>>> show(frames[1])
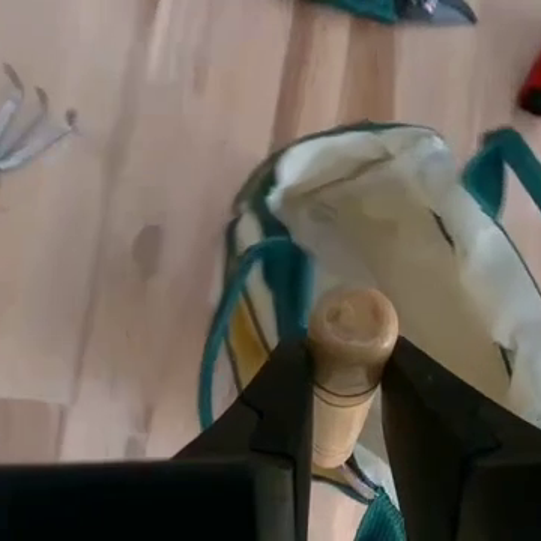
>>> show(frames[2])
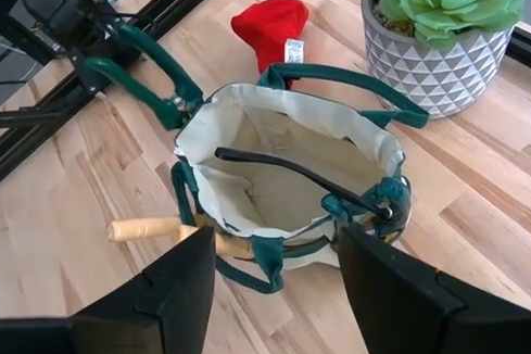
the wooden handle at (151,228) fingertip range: 7.6 inches.
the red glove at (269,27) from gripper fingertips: 15.7 inches.
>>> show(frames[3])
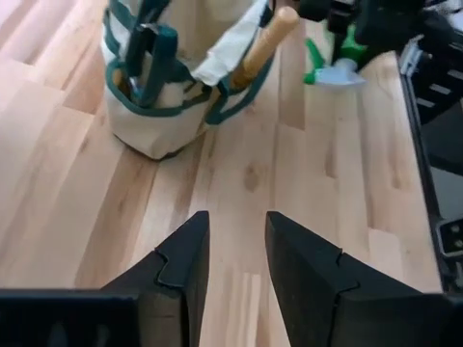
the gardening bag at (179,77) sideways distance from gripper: 1.3 inches to the left.
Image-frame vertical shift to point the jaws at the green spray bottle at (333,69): Up.
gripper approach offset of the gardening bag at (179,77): 6.0 inches.
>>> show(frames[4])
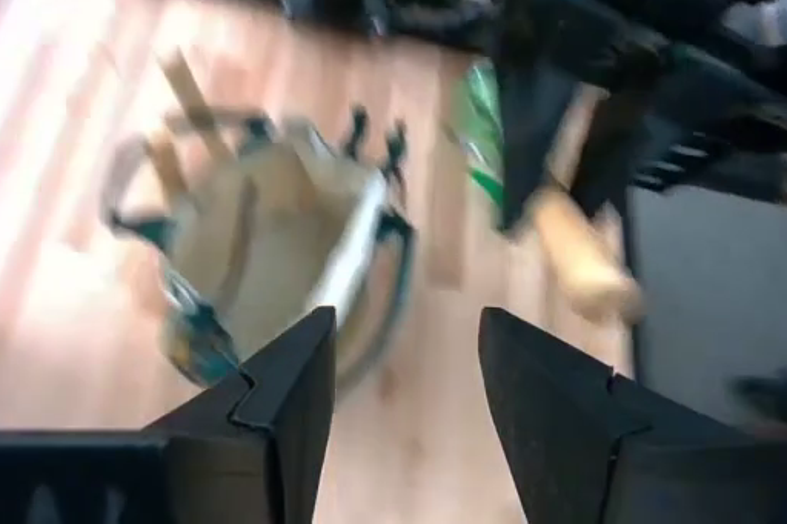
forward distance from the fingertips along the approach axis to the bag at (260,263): 13.5 inches.
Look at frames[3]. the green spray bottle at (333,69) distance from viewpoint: 17.1 inches.
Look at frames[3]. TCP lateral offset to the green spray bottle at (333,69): 6.4 inches to the right.
